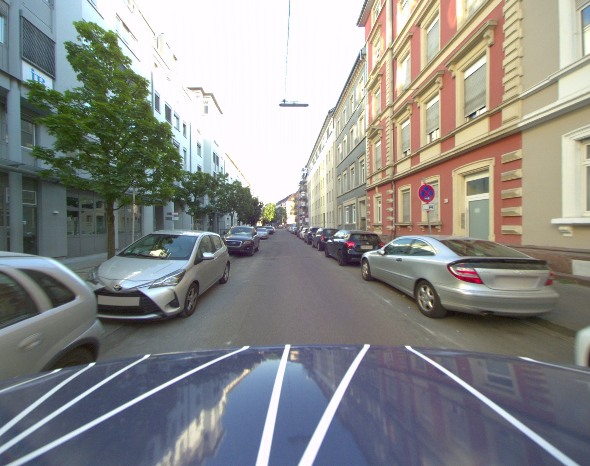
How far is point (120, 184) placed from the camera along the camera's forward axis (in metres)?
6.38

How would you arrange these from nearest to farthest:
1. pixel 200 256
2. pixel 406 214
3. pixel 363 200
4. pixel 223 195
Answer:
pixel 200 256 → pixel 406 214 → pixel 363 200 → pixel 223 195

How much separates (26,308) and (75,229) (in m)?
12.9

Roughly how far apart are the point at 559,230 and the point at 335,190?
76.4ft

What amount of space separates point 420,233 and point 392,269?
7552 millimetres

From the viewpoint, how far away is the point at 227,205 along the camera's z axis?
89.2 feet

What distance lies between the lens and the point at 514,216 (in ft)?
22.3

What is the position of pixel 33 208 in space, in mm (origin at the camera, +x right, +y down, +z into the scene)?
(-10686, -1012, 9188)

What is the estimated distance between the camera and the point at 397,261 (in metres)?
5.43

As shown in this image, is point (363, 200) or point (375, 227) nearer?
point (375, 227)

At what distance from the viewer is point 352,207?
2265cm

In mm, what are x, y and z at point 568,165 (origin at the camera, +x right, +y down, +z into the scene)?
(6396, -1573, 5640)

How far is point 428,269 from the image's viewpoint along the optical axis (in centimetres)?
411

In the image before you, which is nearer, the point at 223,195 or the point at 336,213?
the point at 223,195

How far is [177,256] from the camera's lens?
220 inches

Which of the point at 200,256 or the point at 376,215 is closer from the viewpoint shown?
the point at 200,256

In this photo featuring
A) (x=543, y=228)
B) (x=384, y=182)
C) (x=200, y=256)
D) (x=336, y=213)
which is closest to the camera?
(x=200, y=256)

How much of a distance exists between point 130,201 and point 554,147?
1385 cm

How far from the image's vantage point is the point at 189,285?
162 inches

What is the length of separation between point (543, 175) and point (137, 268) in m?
9.61

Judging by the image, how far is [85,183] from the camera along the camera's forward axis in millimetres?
8161

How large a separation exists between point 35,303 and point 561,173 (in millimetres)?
9517

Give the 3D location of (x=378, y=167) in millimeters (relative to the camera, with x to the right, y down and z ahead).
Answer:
(5713, -4496, 16144)
